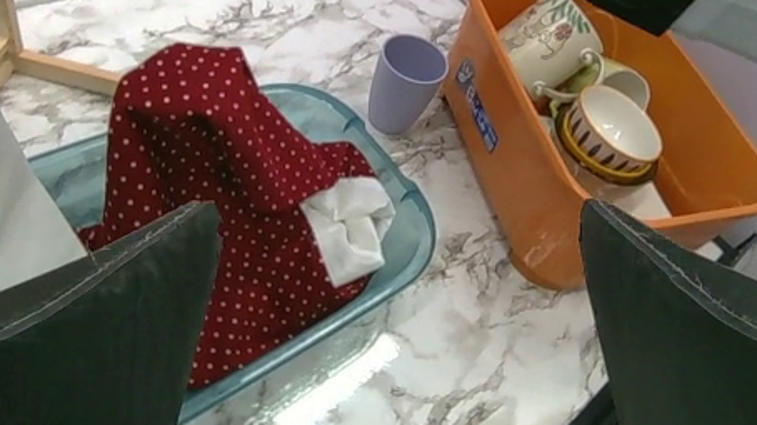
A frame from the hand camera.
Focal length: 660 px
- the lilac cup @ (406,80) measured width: 7.3 cm
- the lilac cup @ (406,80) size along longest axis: 11.9 cm
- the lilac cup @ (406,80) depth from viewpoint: 70.9 cm
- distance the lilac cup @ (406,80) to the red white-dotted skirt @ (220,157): 26.9 cm
